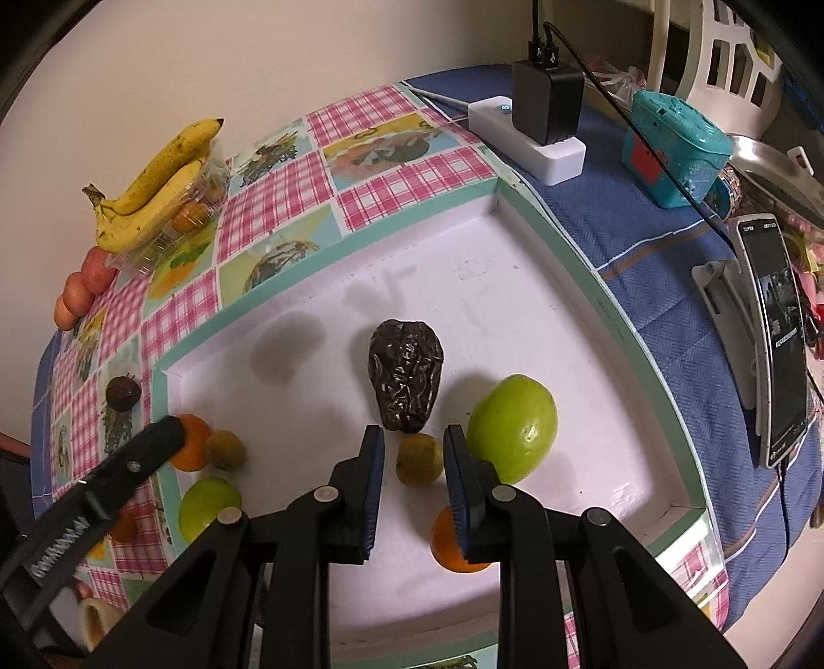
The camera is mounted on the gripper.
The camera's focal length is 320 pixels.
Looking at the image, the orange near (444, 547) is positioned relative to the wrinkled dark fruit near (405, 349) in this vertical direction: down.
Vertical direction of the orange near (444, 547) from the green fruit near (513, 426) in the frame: down
